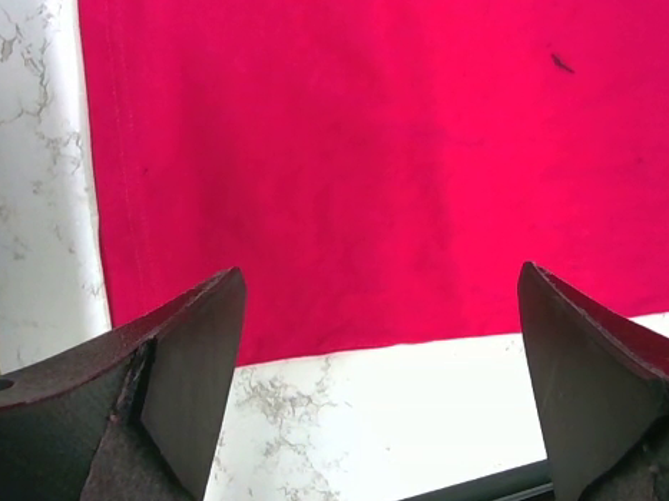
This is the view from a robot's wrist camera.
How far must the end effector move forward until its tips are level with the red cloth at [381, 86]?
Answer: Approximately 187 mm.
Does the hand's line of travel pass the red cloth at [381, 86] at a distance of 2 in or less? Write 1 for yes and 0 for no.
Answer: 0
